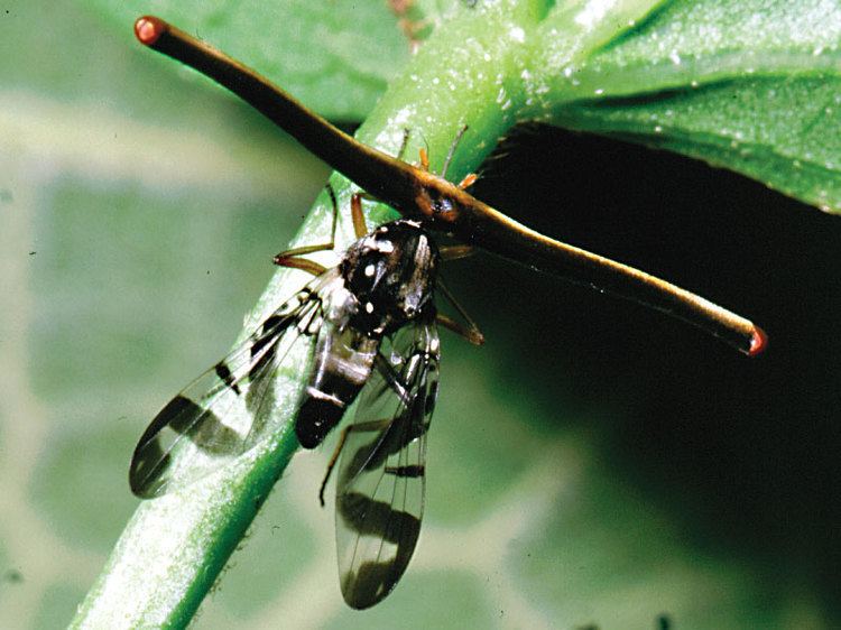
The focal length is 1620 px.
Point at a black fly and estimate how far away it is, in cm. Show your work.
Position in the image: (363, 334)
Edges: (153, 496), (471, 177)
Size in the image = √((471 - 153)² + (496 - 177)²) = 450 px
Physical size ≈ 1.2 cm
Depth = focal length × physical size / size in the image = 1620 × 1.2 / 450 = 4.3 cm
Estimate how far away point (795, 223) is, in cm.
5.3
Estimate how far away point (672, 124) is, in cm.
4.4
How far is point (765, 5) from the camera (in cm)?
4.3
